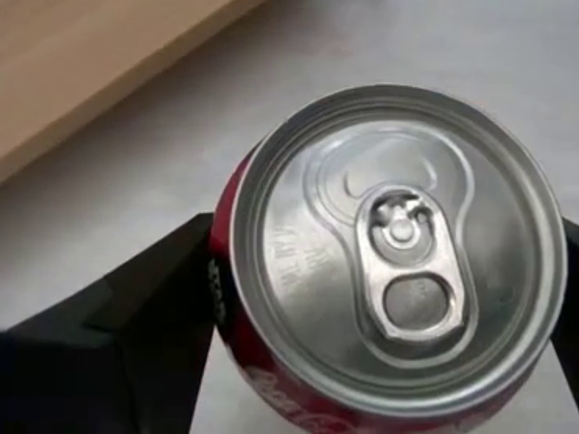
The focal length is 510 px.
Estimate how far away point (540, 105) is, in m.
0.228
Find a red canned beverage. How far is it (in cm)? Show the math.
Location: (388, 240)
Endpoints: (210, 261), (565, 257)
Size in the image = sqrt((565 - 210)^2 + (261 - 257)^2) = 355 px
Physical size ≈ 5.7 cm
Distance from the camera = focal length * physical size / size in the image = 510 * 5.7 / 355 = 8.2 cm
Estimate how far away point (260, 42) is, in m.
0.255
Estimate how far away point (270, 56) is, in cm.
25.1
